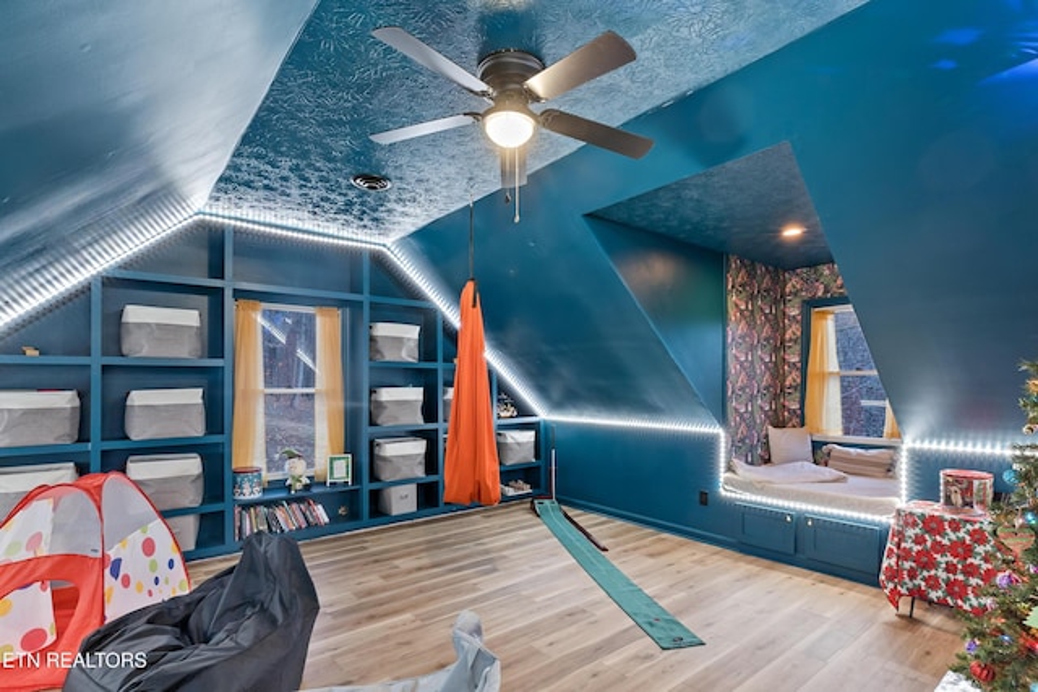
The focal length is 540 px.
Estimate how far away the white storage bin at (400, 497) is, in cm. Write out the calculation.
Endpoints: (378, 499), (417, 499)
Actual span ≈ 35.8 cm
Apparent span = 417 − 378 = 39 px
Depth = focal length × actual span ÷ apparent span = 540 × 35.8 ÷ 39 = 495.7 cm
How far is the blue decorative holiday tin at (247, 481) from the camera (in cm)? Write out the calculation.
Endpoints: (247, 467), (247, 498)
Actual span ≈ 24.0 cm
Apparent span = 498 − 467 = 31 px
Depth = focal length × actual span ÷ apparent span = 540 × 24.0 ÷ 31 = 418.1 cm
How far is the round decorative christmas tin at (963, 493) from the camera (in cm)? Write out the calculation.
Endpoints: (939, 490), (993, 490)
Actual span ≈ 29.5 cm
Apparent span = 993 − 939 = 54 px
Depth = focal length × actual span ÷ apparent span = 540 × 29.5 ÷ 54 = 295.0 cm
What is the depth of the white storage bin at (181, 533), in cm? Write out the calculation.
Endpoints: (184, 515), (184, 552)
Actual span ≈ 26.2 cm
Apparent span = 552 − 515 = 37 px
Depth = focal length × actual span ÷ apparent span = 540 × 26.2 ÷ 37 = 382.4 cm
